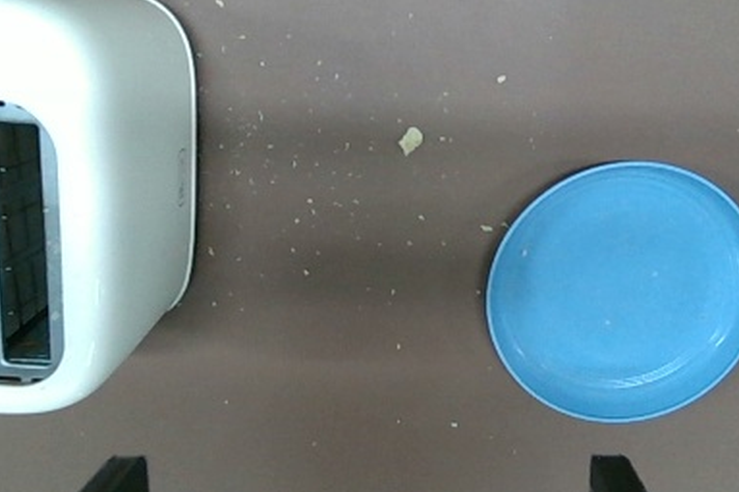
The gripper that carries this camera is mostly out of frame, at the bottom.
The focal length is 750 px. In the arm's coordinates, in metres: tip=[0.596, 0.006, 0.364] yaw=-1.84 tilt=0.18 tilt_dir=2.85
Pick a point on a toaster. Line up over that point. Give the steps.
Toaster: pixel (58, 80)
Spot straight below the gripper: (406, 136)
Error right in the picture ≈ -0.158 m
Error up in the picture ≈ 0.062 m
Picture right, in the arm's axes = (cos(yaw), sin(yaw)) = (cos(-1.84), sin(-1.84)) = (-0.266, -0.964)
Picture up, in the arm's axes = (-sin(yaw), cos(yaw)) = (0.964, -0.266)
Move = error right · picture right + error up · picture up = -0.158 · (-0.266, -0.964) + 0.062 · (0.964, -0.266) = (0.102, 0.136) m
Goal = tip + move = (0.596, 0.006) + (0.102, 0.136) = (0.698, 0.142) m
Distance to move = √(0.102² + 0.136²) = 0.170 m
Lined up before moving (within 0.02 m)? 0.170 ≥ 0.02, so no
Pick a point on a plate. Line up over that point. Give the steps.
Plate: pixel (626, 296)
Spot straight below the gripper: (406, 136)
Error right in the picture ≈ 0.159 m
Error up in the picture ≈ -0.120 m
Picture right, in the arm's axes = (cos(yaw), sin(yaw)) = (cos(-1.84), sin(-1.84)) = (-0.266, -0.964)
Picture up, in the arm's axes = (-sin(yaw), cos(yaw)) = (0.964, -0.266)
Move = error right · picture right + error up · picture up = 0.159 · (-0.266, -0.964) + (-0.120) · (0.964, -0.266) = (-0.158, -0.121) m
Goal = tip + move = (0.596, 0.006) + (-0.158, -0.121) = (0.438, -0.115) m
Distance to move = √((-0.158)² + (-0.121)²) = 0.199 m
Lined up before moving (within 0.02 m)? 0.199 ≥ 0.02, so no
